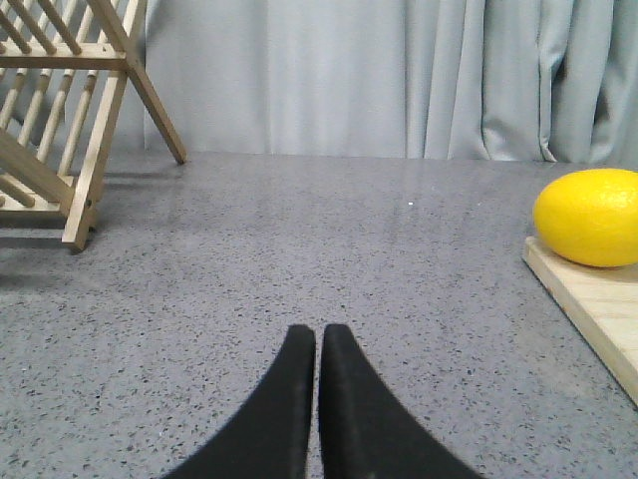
(1) Determine whether the yellow lemon at [587, 216] is positioned at a distance of less than 77 cm from the camera.
Solution: yes
(2) Determine whether the spot at [154, 415] is positioned at a distance of less than 10 cm from the camera.
Solution: no
(3) Determine whether the spot at [167, 136] is positioned at a distance of less than 30 cm from the camera.
Solution: no
(4) Determine whether the spot at [520, 430] is positioned at a distance of less than 56 cm from the camera.
Solution: yes
(5) Determine whether the spot at [25, 375] is positioned at a distance of less than 60 cm from the camera.
Solution: yes
